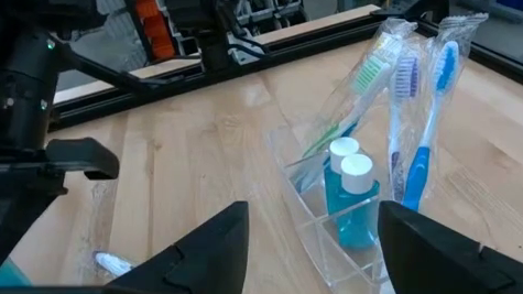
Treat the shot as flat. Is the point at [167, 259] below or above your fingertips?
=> Below.
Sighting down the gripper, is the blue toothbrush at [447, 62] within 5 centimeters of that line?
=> No.
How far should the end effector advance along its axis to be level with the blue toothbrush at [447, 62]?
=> 12.0 centimeters.
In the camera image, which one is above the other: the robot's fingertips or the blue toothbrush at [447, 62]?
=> The blue toothbrush at [447, 62].
